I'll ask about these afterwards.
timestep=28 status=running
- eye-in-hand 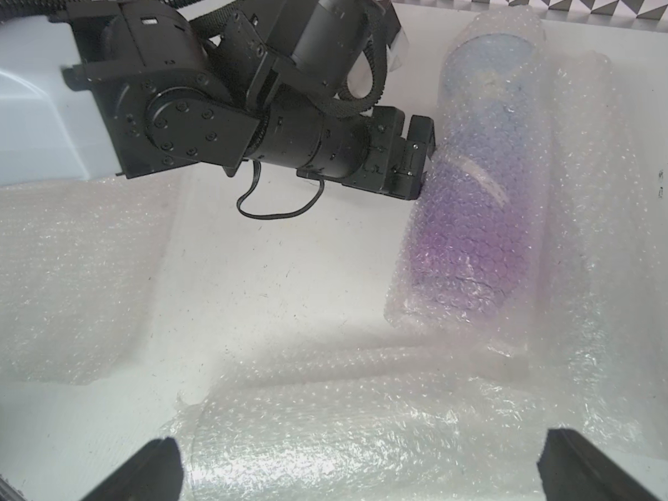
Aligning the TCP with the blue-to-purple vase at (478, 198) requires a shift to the right.
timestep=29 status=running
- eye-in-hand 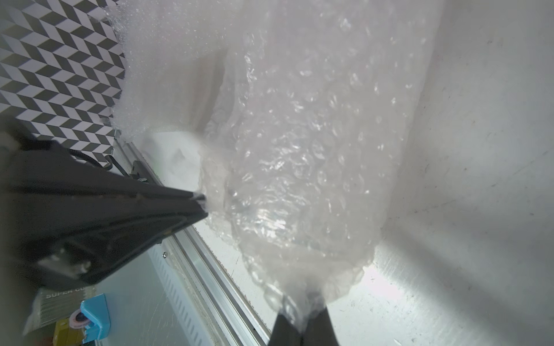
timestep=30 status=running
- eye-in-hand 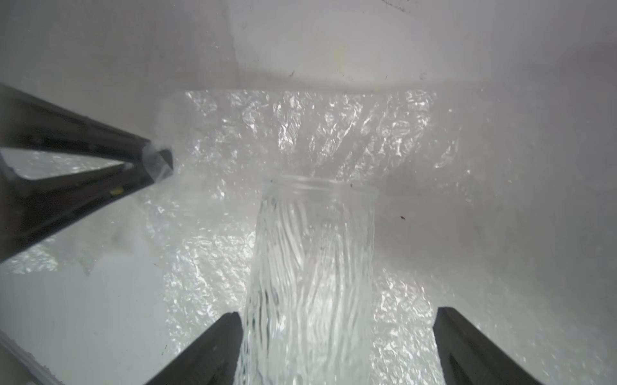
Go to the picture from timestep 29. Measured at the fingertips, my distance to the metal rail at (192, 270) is 0.234m.
